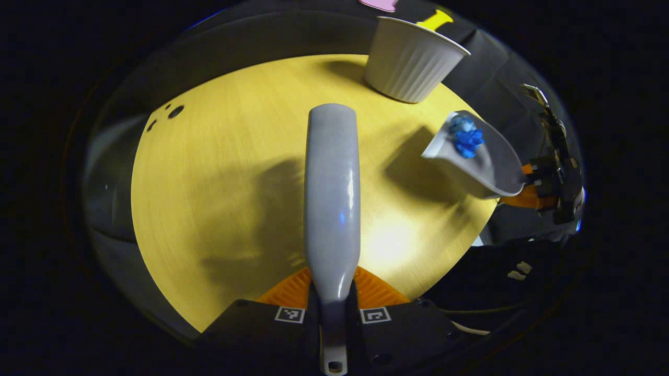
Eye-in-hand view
> As seen in the photo, which lies farther from the camera: the surface at <406, 202> or the surface at <316, 308>?
the surface at <406, 202>
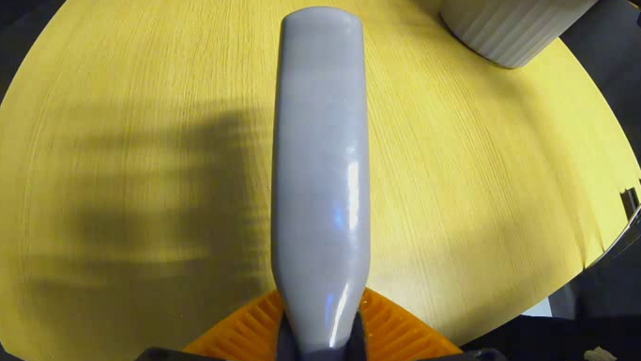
> As seen in the photo, which lies farther from the camera: the surface at <336, 189> or the surface at <77, 137>?
the surface at <77, 137>
